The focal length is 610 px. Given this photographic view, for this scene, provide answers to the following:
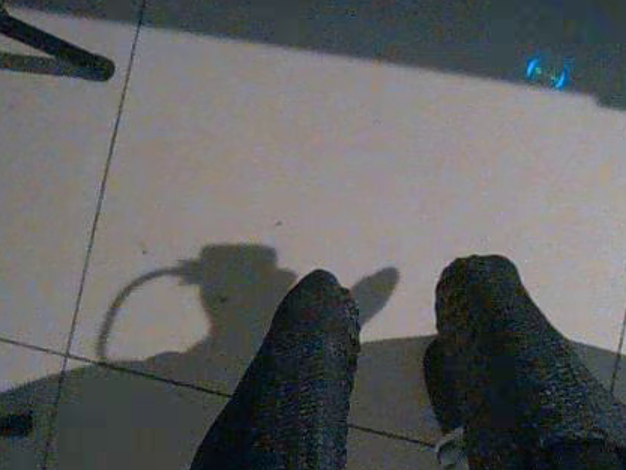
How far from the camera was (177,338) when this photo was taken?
0.682 m

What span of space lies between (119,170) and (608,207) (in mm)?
539

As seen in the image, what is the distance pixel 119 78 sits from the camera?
0.721 metres

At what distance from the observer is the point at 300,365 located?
0.074 metres

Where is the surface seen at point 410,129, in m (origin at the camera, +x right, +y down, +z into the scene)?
(0.104, -0.111, 0.635)

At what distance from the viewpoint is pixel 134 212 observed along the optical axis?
70.6 centimetres

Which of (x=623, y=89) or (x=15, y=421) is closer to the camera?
(x=623, y=89)

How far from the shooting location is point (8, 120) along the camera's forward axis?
2.456 ft

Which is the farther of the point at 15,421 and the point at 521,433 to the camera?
the point at 15,421

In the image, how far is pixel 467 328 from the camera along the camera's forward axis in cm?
8.4

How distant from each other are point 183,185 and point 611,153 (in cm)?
46.0

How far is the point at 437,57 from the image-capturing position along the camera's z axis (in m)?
0.634

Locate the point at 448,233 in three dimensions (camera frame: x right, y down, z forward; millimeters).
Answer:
(141, -1, 617)

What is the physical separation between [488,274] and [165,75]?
2.221 ft

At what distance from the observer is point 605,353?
57.3 cm

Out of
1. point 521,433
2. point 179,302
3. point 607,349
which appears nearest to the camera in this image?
point 521,433

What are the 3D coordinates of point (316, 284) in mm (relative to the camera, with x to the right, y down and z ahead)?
(1, 8, 95)

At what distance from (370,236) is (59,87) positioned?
0.414 meters

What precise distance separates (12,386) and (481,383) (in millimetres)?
770

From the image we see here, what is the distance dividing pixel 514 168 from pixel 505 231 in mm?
66

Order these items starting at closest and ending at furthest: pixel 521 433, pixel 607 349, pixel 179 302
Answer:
1. pixel 521 433
2. pixel 607 349
3. pixel 179 302

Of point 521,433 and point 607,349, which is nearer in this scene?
point 521,433

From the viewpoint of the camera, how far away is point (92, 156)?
72.3cm
